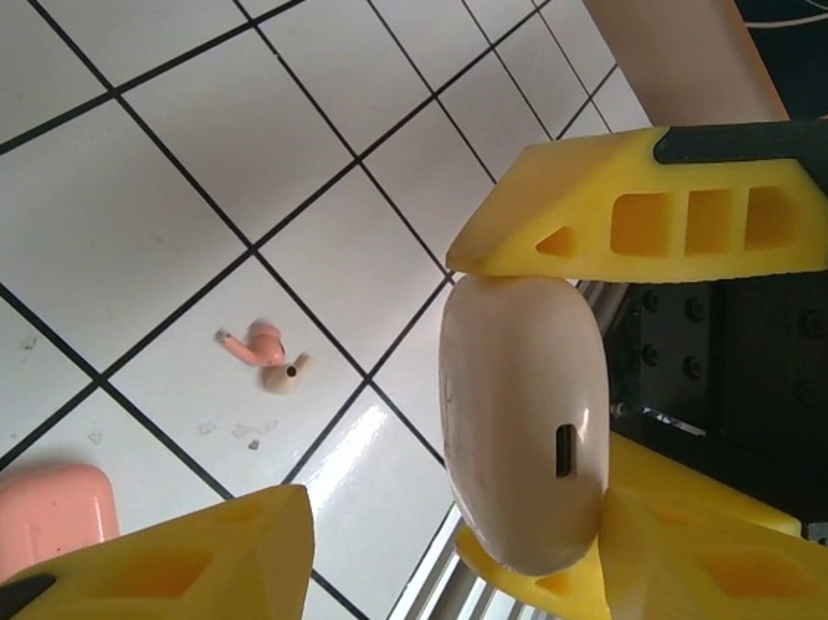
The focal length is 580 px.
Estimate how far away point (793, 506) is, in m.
0.113
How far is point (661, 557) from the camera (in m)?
0.069
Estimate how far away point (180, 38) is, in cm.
31.3
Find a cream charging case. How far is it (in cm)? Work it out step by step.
Pixel: (516, 423)
Edge pixels: (524, 278), (524, 575)
Span in the image = 575 - 278 = 297 px
Real span ≈ 4.6 cm
Depth = focal length × real span / span in the image = 580 × 4.6 / 297 = 9.0 cm
